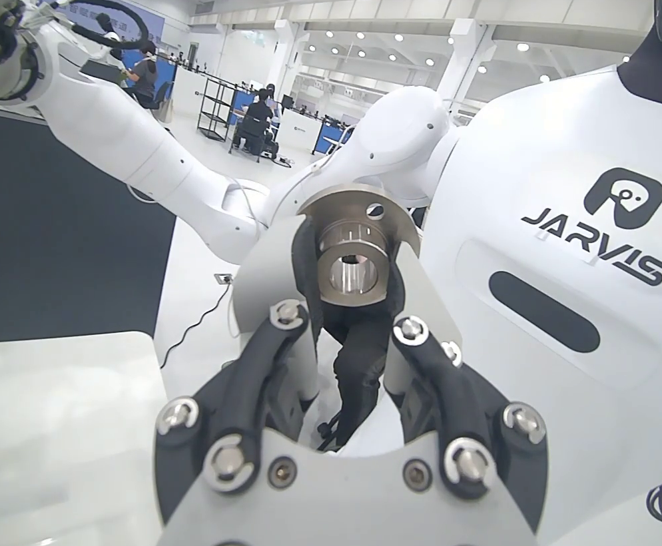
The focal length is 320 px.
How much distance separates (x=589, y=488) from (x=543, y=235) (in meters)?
0.171

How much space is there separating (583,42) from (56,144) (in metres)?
6.142

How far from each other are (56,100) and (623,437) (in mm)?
527

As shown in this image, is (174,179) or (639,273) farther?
(174,179)

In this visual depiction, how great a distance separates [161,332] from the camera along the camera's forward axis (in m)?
1.594

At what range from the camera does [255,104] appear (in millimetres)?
4694

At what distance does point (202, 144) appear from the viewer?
462.8 cm

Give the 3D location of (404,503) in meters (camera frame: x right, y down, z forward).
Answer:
(0.013, 0.040, 0.055)

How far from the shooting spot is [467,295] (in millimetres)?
228

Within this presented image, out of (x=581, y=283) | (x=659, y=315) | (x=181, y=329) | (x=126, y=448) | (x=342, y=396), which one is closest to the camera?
(x=659, y=315)

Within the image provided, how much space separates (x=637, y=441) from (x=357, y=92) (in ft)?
24.557

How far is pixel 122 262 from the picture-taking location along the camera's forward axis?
105.3 cm

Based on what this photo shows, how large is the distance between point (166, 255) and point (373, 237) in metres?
1.152

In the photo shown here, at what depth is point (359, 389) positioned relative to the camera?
105.9 centimetres

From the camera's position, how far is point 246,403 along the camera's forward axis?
69 mm

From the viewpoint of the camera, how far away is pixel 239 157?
4800 millimetres

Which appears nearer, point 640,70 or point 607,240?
point 607,240

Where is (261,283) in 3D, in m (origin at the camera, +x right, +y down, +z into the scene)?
(-0.020, 0.003, 0.094)

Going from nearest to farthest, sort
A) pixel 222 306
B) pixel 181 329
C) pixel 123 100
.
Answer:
pixel 123 100, pixel 181 329, pixel 222 306

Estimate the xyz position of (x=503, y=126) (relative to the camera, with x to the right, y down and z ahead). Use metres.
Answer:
(0.130, -0.110, 0.222)

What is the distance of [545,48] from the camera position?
14.026ft

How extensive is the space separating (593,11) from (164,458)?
607.2 centimetres

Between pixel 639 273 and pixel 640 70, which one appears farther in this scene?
pixel 640 70
